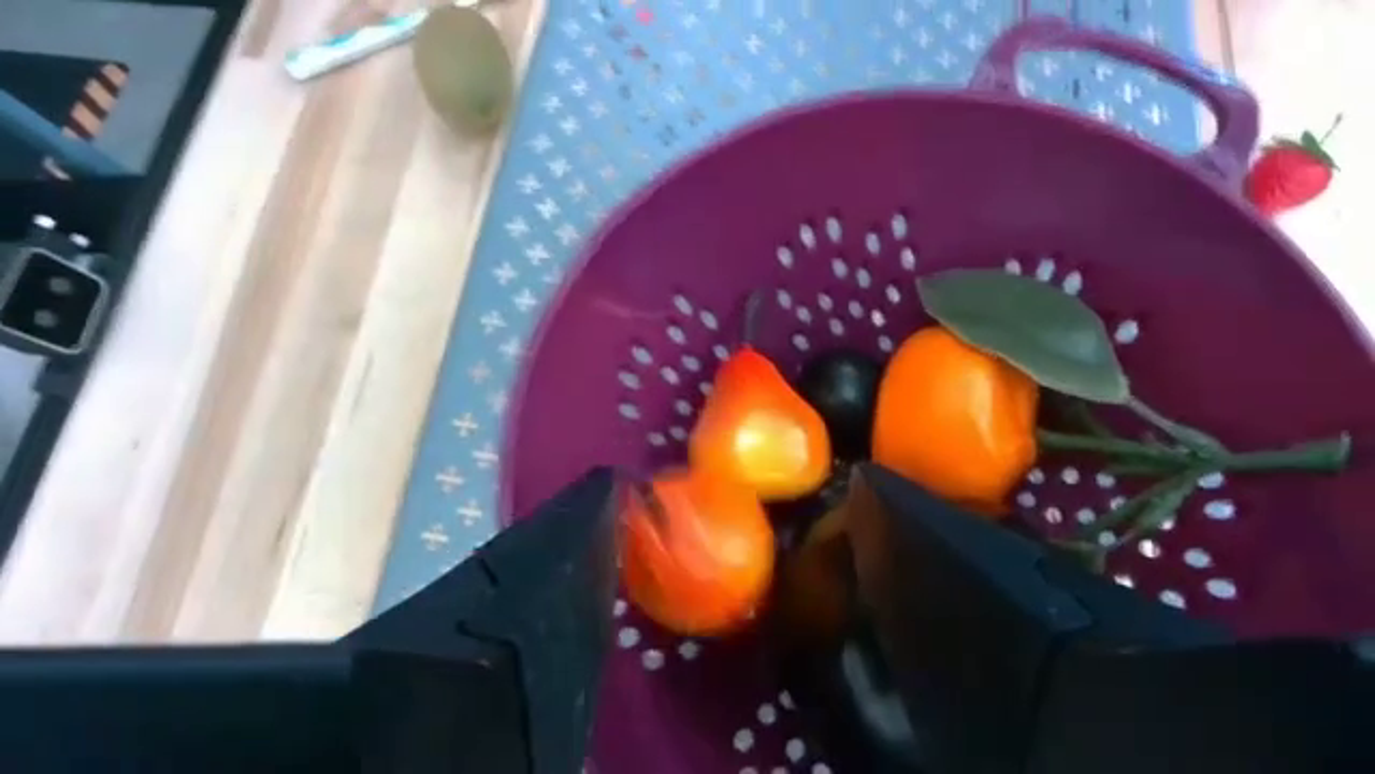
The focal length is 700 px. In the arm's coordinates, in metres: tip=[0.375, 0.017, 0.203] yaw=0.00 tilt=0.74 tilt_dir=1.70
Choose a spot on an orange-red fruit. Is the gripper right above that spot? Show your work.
Orange-red fruit: pixel (699, 549)
Where the gripper would land: (755, 525)
Gap right in the image ≈ -0.010 m
Gap up in the image ≈ -0.004 m
Image right, in the arm's axes = (cos(yaw), sin(yaw)) = (cos(0.00), sin(0.00)) = (1.000, 0.000)
Image up, in the arm's axes = (-sin(yaw), cos(yaw)) = (0.000, 1.000)
Move = gap right × image right + gap up × image up = -0.010 × (1.000, 0.000) + (-0.004) × (0.000, 1.000) = (-0.010, -0.004) m
Target = tip + move = (0.375, 0.017) + (-0.010, -0.004) = (0.365, 0.013) m
Distance to move = √((-0.010)² + (-0.004)²) = 0.011 m
Lined up (within 0.02 m)? 0.011 < 0.02, so yes
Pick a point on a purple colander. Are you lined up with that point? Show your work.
Purple colander: pixel (645, 323)
Where the gripper would land: (755, 525)
Gap right in the image ≈ -0.023 m
Gap up in the image ≈ 0.046 m
Image right, in the arm's axes = (cos(yaw), sin(yaw)) = (cos(0.00), sin(0.00)) = (1.000, 0.000)
Image up, in the arm's axes = (-sin(yaw), cos(yaw)) = (0.000, 1.000)
Move = gap right × image right + gap up × image up = -0.023 × (1.000, 0.000) + 0.046 × (0.000, 1.000) = (-0.023, 0.046) m
Target = tip + move = (0.375, 0.017) + (-0.023, 0.046) = (0.352, 0.063) m
Distance to move = √((-0.023)² + 0.046²) = 0.051 m
Lined up (within 0.02 m)? 0.051 ≥ 0.02, so no
